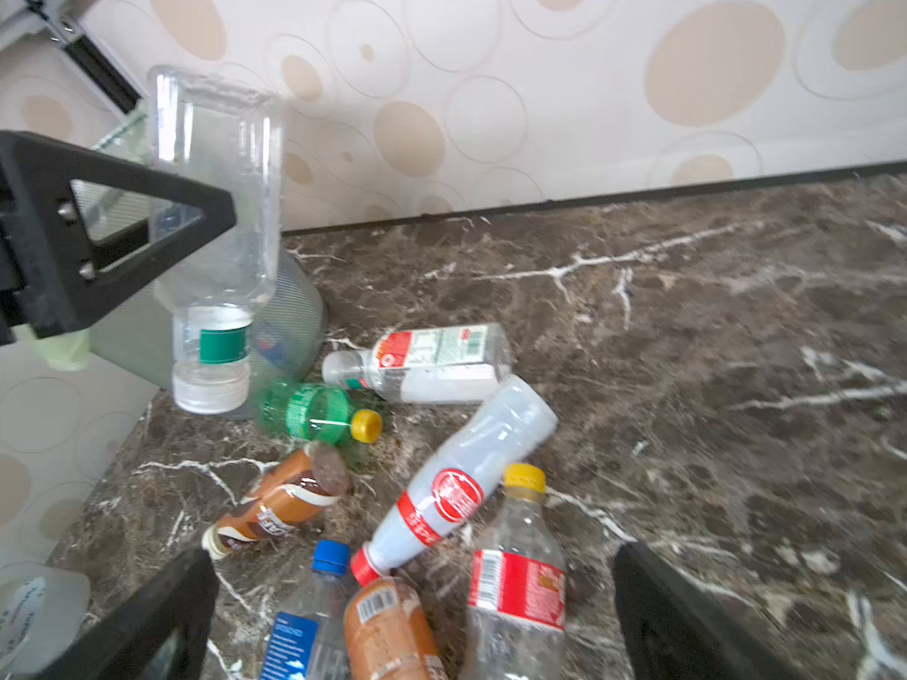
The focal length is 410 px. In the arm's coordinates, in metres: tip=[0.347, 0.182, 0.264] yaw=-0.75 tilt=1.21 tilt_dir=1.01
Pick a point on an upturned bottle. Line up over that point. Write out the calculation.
Upturned bottle: at (247, 176)
Where the gripper would land: (583, 662)
Error right in the picture ≈ -0.073 m
Error up in the picture ≈ 0.156 m
Picture right, in the arm's axes = (cos(yaw), sin(yaw)) = (cos(-0.75), sin(-0.75)) = (0.732, -0.682)
Picture up, in the arm's axes = (-sin(yaw), cos(yaw)) = (0.682, 0.732)
Move = error right × picture right + error up × picture up = -0.073 × (0.732, -0.682) + 0.156 × (0.682, 0.732) = (0.053, 0.164) m
Target = tip + move = (0.347, 0.182) + (0.053, 0.164) = (0.400, 0.346) m
Distance to move = √(0.053² + 0.164²) = 0.172 m
Lined up before the move (within 0.02 m)? 0.172 ≥ 0.02, so no
